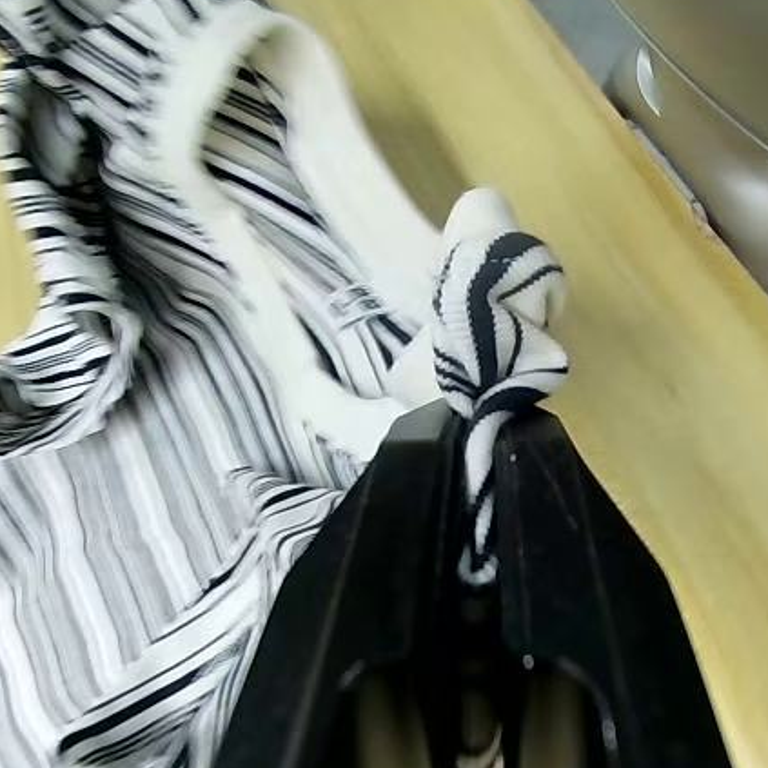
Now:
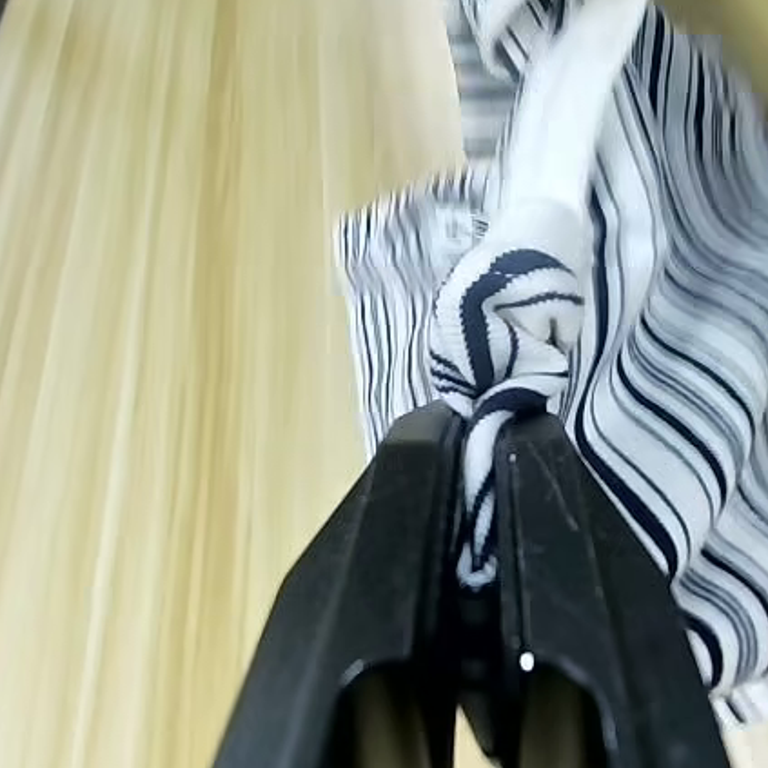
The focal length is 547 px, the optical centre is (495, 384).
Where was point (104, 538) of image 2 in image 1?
out of view
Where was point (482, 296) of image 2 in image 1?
moved
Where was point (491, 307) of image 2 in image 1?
moved
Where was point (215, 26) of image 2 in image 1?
out of view
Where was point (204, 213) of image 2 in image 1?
out of view
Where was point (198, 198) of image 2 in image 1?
out of view
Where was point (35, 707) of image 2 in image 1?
out of view
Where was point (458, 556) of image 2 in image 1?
on the gripper
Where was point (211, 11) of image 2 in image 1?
out of view
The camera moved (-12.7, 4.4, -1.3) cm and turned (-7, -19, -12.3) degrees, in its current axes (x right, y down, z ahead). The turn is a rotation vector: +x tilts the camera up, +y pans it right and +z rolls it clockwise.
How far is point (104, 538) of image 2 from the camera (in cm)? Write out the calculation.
In image 1: out of view, so can't triangulate
Depth ≈ 36.3 cm
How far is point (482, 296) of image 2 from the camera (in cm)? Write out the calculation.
In image 1: it moved, so can't triangulate
Depth ≈ 8.7 cm
